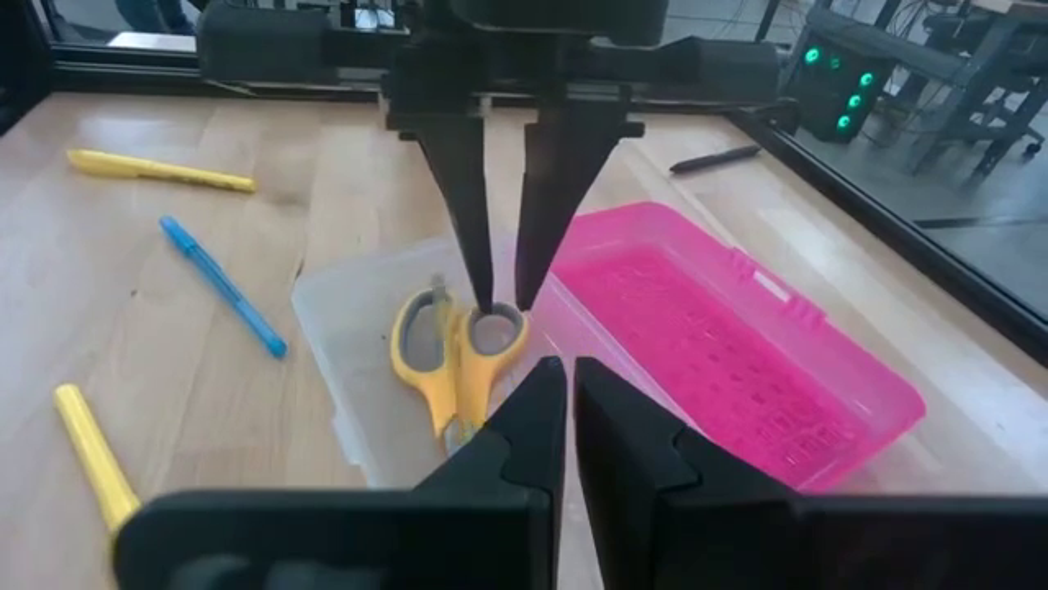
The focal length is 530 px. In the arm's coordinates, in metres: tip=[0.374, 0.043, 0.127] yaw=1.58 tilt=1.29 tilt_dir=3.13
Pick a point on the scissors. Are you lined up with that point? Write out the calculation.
Scissors: at (456, 382)
Spot straight below the gripper: below the picture
Offset right in the picture ≈ -0.033 m
Offset up in the picture ≈ 0.111 m
Picture right, in the arm's axes = (cos(yaw), sin(yaw)) = (cos(1.58), sin(1.58)) = (-0.009, 1.000)
Picture up, in the arm's axes = (-sin(yaw), cos(yaw)) = (-1.000, -0.009)
Move = offset right * picture right + offset up * picture up = -0.033 * (-0.009, 1.000) + 0.111 * (-1.000, -0.009) = (-0.111, -0.034) m
Target = tip + move = (0.374, 0.043) + (-0.111, -0.034) = (0.263, 0.009) m
Length of the move = sqrt((-0.111)^2 + (-0.034)^2) = 0.116 m
Lined up (within 0.02 m)? 0.116 >= 0.02, so no
